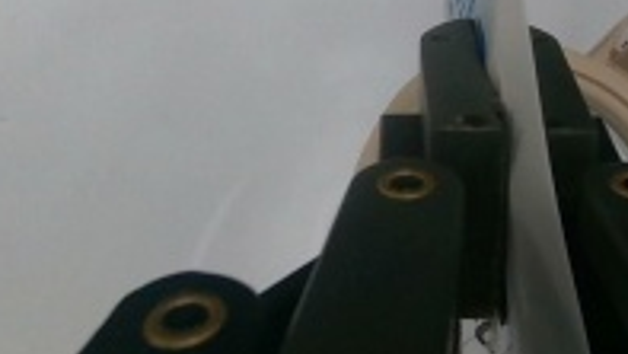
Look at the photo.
Q1. I need to know which of the point at (600, 151) and the point at (269, 189) is farther from the camera. Tell me briefly.
A1. It's the point at (269, 189).

Q2. Is the gap between the camera and the point at (116, 240) smaller than 0.5 m? Answer yes or no.
A2. yes

Q3. Estimate the real-world distance between the point at (301, 199) and the point at (269, 189). Tell me briefly.
A3. Approximately 0.011 m.

Q4. Give me the depth of the point at (301, 199). Tell me briefly.
A4. Estimated at 0.236 m.

